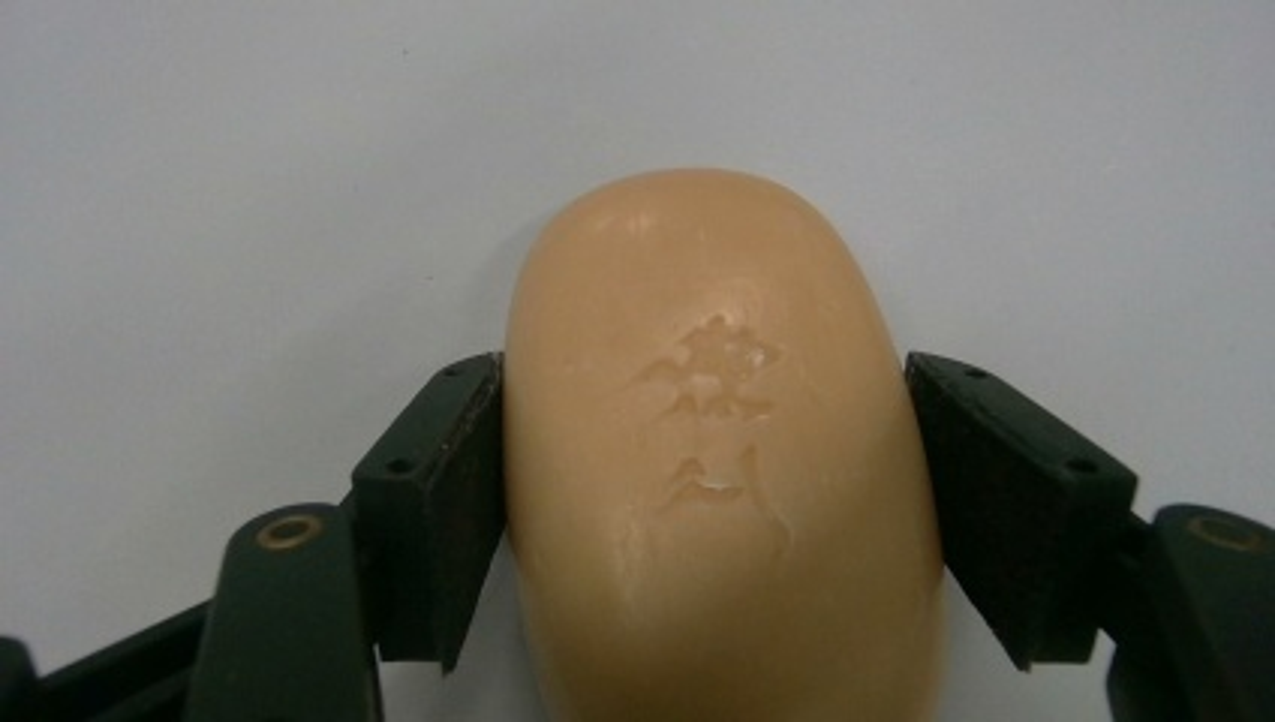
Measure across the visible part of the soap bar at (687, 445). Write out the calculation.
Actual span: about 5.3 cm
Endpoints: (506, 445), (918, 445)
Span in pixels = 918 - 506 = 412 px
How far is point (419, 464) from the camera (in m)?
0.067
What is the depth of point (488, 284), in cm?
11.8
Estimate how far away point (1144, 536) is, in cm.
6.4
